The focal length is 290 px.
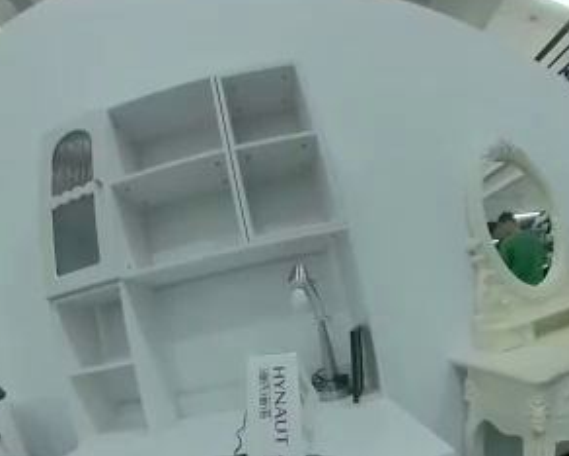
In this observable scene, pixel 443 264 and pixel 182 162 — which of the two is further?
pixel 443 264

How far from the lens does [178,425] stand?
783mm

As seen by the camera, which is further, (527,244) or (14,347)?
(527,244)

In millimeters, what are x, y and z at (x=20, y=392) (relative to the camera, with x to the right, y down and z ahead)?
(-1165, 629, 869)

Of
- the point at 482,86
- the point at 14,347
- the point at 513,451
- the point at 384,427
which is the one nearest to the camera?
the point at 384,427

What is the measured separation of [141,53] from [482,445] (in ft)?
7.521

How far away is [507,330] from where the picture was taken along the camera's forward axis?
88.1 cm

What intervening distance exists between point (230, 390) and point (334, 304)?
1.627ft

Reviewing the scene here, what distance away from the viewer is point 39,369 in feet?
2.980

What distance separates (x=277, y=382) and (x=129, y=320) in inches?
33.56

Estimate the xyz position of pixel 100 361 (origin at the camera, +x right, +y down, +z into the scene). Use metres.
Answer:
(-0.714, 0.473, 0.927)

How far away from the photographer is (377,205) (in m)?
1.137

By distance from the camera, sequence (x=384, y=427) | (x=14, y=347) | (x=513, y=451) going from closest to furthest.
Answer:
(x=384, y=427), (x=513, y=451), (x=14, y=347)

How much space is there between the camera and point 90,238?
854mm

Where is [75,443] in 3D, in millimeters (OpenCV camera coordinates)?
(-872, 814, 816)

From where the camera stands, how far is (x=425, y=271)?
3.524ft

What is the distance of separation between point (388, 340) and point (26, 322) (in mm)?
1504

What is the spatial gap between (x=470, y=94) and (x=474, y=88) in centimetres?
5.7

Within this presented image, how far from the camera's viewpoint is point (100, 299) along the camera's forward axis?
0.906 meters

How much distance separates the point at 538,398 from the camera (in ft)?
1.819

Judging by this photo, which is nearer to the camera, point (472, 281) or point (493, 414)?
point (493, 414)

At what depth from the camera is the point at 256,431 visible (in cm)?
9.3

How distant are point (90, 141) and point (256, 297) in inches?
32.46
